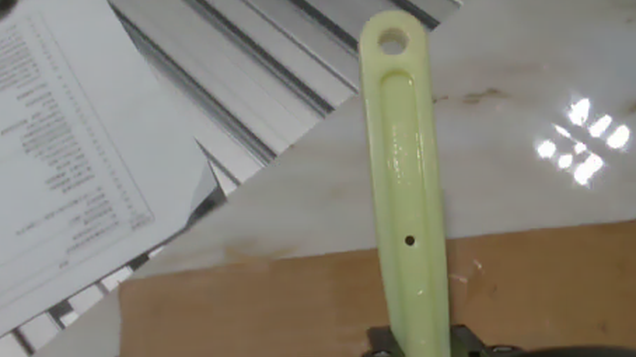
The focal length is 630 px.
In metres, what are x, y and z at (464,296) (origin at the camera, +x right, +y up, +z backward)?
(0.071, -0.057, -0.305)

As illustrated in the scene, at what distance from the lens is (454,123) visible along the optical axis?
35.8cm

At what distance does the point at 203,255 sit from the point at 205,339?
0.046m

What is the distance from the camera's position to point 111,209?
345mm

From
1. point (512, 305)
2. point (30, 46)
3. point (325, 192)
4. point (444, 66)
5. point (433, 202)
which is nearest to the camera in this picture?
point (433, 202)

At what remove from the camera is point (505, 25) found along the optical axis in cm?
38.8

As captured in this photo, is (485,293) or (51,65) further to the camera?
(51,65)

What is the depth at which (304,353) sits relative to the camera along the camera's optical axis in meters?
0.297

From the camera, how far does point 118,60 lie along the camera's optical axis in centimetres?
39.5

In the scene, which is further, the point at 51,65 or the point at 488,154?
the point at 51,65

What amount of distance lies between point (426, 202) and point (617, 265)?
18.4cm

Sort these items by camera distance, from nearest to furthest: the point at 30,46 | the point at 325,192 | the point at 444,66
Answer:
the point at 325,192 < the point at 444,66 < the point at 30,46

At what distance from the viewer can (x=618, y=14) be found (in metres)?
0.387

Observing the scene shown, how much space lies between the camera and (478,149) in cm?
34.9

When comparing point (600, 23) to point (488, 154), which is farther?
point (600, 23)

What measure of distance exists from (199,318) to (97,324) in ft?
0.174

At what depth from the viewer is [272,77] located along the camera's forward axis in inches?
15.13

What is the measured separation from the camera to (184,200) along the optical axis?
1.127ft

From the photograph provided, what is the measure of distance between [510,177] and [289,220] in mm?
120

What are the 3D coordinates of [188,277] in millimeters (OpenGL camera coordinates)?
(-66, -50, -318)

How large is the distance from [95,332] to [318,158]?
14.7cm

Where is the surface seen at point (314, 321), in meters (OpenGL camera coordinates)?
(-0.002, -0.069, -0.303)

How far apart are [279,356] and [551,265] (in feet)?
0.457
